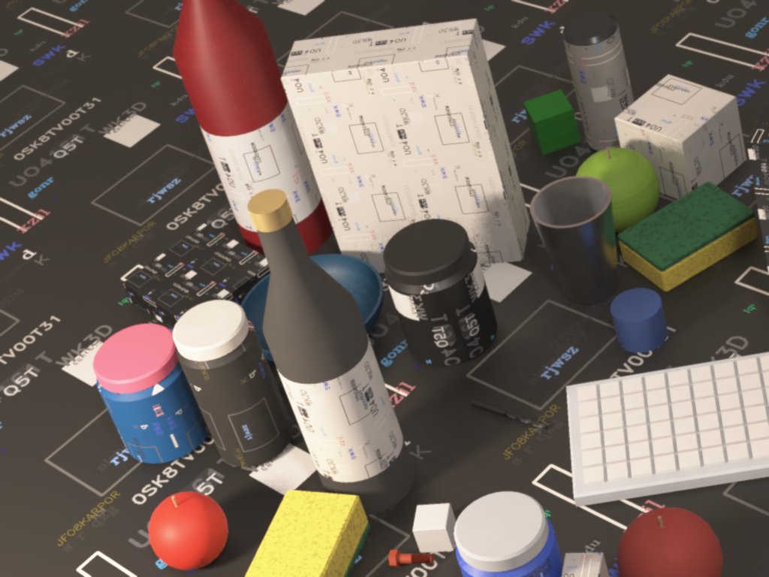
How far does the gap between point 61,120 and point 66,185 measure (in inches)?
5.37

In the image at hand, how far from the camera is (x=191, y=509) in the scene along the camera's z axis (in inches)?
60.39

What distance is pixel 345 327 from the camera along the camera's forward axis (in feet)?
4.765

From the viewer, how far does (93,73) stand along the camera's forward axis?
2.231 m

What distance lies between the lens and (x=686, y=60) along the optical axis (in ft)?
6.370

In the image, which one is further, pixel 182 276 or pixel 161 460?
pixel 182 276

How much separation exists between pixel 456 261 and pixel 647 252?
7.21 inches

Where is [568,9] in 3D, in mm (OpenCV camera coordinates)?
(201, -304, 2073)

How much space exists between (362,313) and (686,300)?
0.980ft

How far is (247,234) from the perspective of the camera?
1.849 m

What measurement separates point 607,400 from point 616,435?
0.138 feet

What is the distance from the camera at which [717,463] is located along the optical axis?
4.869ft

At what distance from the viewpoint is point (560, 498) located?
4.986 feet

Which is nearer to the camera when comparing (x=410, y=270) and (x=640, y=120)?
(x=410, y=270)

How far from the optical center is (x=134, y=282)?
184.5 cm

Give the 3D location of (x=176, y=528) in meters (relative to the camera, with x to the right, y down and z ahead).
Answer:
(-0.167, 0.193, 1.527)

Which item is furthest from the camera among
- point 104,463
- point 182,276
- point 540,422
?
point 182,276

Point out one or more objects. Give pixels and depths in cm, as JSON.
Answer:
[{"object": "cylinder", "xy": [639, 320], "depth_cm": 160.4}, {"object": "bottle", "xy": [329, 367], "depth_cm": 146.0}]
